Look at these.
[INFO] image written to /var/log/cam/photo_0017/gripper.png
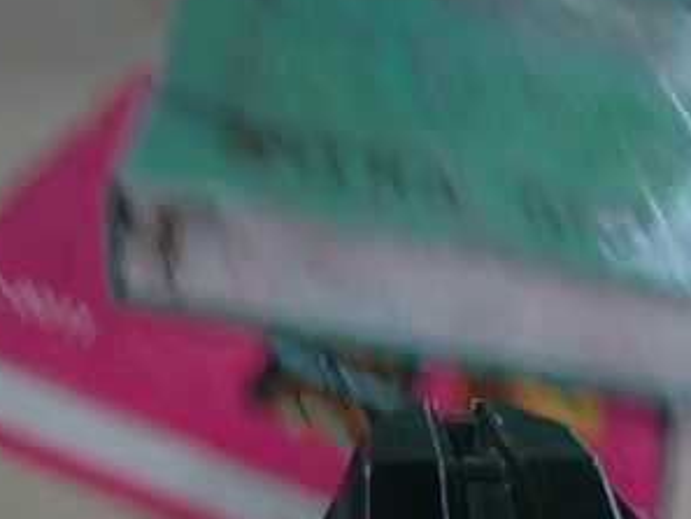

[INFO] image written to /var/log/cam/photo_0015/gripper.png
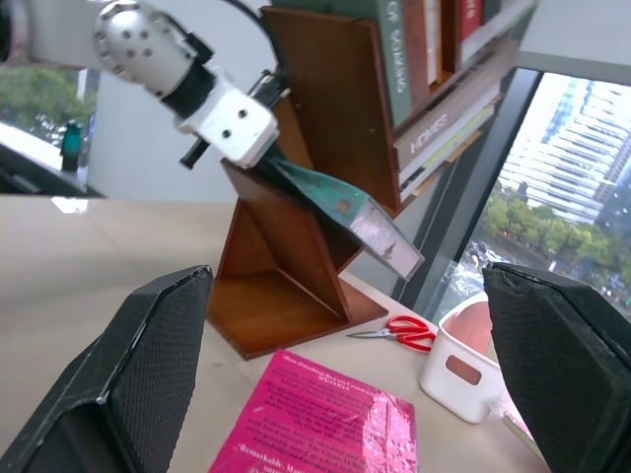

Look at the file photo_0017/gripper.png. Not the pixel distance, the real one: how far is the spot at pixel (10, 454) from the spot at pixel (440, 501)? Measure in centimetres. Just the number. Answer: 13.2
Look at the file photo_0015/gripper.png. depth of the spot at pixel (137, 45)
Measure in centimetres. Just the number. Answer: 27.3
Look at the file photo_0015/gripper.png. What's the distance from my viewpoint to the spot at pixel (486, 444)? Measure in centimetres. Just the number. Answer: 42.0
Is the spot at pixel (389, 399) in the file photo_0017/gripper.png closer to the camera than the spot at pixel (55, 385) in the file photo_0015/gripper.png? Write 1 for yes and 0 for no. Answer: 0
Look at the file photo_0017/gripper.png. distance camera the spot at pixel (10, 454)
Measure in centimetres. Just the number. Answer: 17.7
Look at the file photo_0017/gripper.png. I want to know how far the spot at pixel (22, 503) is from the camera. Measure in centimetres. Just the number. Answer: 17.1
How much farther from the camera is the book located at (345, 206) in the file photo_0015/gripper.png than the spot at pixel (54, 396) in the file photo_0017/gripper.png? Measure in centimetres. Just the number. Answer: 14.9
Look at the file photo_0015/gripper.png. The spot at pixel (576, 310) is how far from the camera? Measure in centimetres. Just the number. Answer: 6.9
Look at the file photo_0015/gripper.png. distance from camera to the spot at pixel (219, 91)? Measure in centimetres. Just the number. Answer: 30.8
